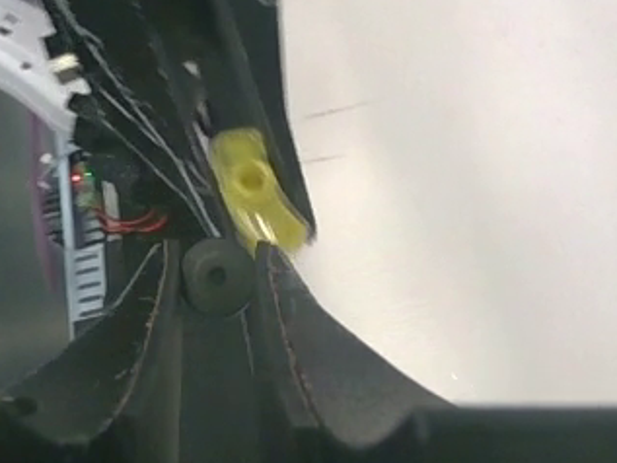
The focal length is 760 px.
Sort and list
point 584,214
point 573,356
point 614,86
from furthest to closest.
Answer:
point 614,86 > point 584,214 > point 573,356

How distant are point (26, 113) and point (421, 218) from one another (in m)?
0.35

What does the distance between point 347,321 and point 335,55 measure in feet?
0.76

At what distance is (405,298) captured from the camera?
0.55 metres

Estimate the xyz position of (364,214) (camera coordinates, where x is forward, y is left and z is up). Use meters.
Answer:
(0.580, -0.041, 0.013)

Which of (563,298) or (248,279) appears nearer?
(248,279)

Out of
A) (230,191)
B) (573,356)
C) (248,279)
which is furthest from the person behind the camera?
(573,356)

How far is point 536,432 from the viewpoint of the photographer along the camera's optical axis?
0.04 meters

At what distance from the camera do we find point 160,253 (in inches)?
5.23

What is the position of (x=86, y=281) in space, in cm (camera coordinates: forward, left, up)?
(57.2, 17.0, -3.8)

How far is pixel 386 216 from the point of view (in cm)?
57.8

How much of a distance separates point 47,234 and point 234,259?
492mm

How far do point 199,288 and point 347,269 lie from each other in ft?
1.42

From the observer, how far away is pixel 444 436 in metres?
0.04

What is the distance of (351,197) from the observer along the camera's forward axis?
0.59 m

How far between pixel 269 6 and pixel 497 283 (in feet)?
1.25

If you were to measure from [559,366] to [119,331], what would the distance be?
474 millimetres

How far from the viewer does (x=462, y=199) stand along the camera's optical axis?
0.58 m

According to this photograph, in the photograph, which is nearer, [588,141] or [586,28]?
[588,141]

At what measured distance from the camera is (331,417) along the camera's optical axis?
7.2 cm

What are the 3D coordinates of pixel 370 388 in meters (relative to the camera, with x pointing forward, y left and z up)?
(0.082, -0.006, -0.016)

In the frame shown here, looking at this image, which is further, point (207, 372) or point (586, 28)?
point (586, 28)

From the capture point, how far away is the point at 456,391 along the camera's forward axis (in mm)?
524
